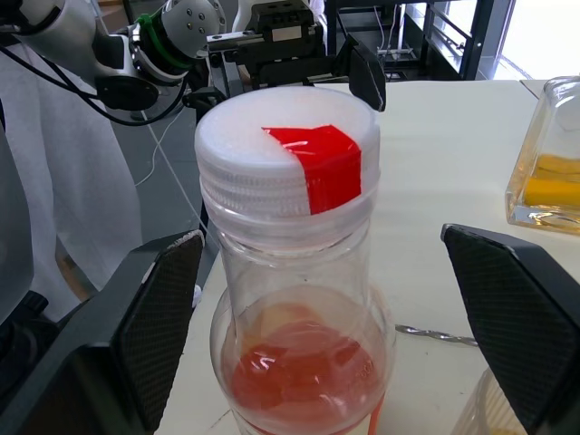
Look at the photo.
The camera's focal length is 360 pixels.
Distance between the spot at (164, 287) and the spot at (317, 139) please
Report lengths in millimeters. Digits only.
42
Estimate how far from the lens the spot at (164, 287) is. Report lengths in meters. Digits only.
0.071
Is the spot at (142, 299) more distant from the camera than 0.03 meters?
Yes
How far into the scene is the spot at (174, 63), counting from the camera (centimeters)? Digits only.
35.0
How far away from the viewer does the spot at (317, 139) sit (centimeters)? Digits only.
6.7
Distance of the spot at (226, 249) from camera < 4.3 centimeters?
No
